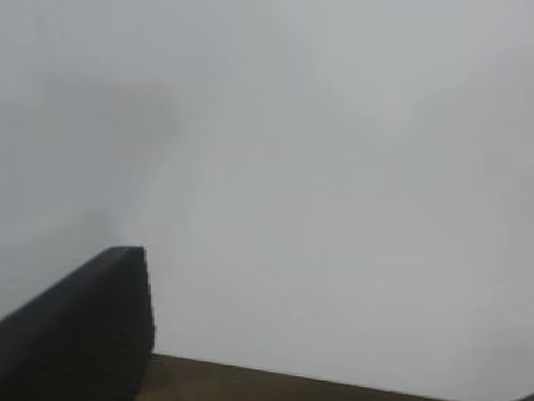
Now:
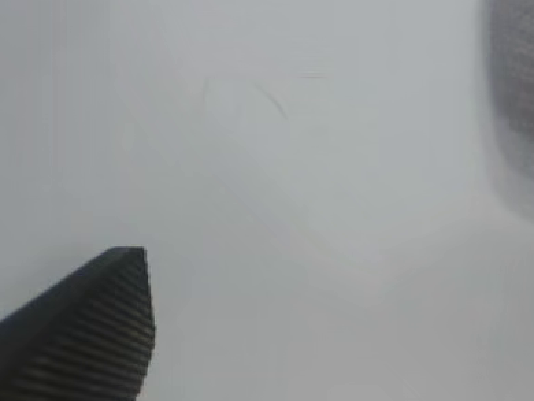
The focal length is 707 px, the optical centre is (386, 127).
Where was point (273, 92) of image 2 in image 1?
out of view
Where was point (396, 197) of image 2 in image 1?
[429, 20]
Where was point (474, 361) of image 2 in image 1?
[511, 212]
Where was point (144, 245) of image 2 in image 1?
[141, 79]
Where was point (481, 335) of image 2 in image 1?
[520, 183]
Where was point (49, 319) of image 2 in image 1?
on the gripper
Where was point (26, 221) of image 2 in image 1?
[6, 49]
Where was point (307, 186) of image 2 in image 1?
[325, 6]
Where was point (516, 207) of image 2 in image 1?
out of view
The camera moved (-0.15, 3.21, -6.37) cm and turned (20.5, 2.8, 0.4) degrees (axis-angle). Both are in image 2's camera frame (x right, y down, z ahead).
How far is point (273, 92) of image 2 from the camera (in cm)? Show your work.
Same point in image 1: out of view, so can't triangulate
Depth by eye ≈ 45.0 cm
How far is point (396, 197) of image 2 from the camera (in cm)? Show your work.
Same point in image 1: (429, 20)
Lens distortion: small
Corrected for the turn = (429, 20) rotated by (-20.5, -2.8, -0.4) degrees = (394, 276)
Shift in y = 276 - 197 = 79 px
Pixels from centre = 276 - 127 = 149 px
Depth = (focal length × move down - pixels from centre × move ahead) / shift = (707 × 3.21 - 149 × (-6.37)) / 79 = (2269.47 - (-949.13)) / 79 = 3218.6 / 79 = 40.7 cm
